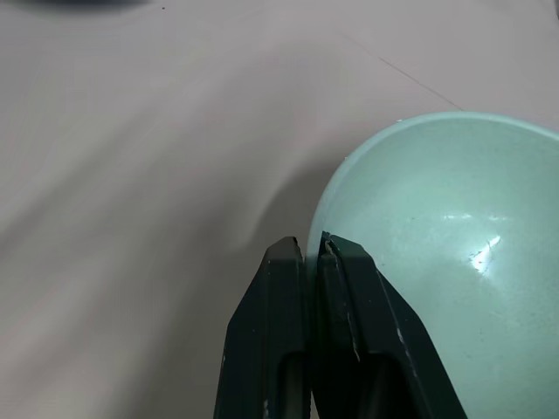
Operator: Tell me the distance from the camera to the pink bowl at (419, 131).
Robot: No pink bowl in this image.
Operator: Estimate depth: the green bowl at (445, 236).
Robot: 14.0 cm.
